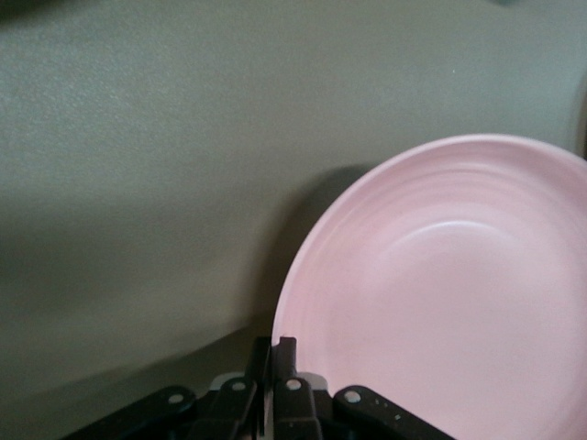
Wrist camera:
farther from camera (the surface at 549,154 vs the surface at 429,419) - the surface at 429,419
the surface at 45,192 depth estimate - 4.7 in
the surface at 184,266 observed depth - 5.9 in
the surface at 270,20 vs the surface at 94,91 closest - the surface at 94,91
